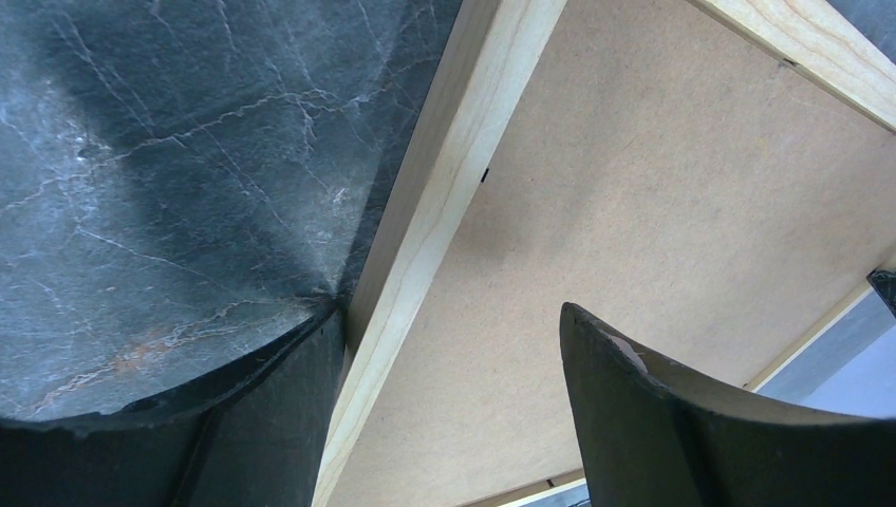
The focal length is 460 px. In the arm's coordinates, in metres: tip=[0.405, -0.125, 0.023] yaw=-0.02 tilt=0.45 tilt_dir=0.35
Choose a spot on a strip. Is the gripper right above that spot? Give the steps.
Strip: pixel (502, 31)
Going straight down, the gripper lands at: (440, 296)
Error right in the image ~ 0.014 m
Error up in the image ~ 0.083 m
Image right, in the arm's axes = (cos(yaw), sin(yaw)) = (cos(-0.02), sin(-0.02)) = (1.000, -0.020)
Image up, in the arm's axes = (-sin(yaw), cos(yaw)) = (0.020, 1.000)
Move = error right * image right + error up * image up = 0.014 * (1.000, -0.020) + 0.083 * (0.020, 1.000) = (0.016, 0.083) m
Target = tip + move = (0.405, -0.125) + (0.016, 0.083) = (0.421, -0.042) m
Length of the move = sqrt(0.016**2 + 0.083**2) = 0.085 m
Lined up (within 0.02 m)? 0.085 >= 0.02, so no
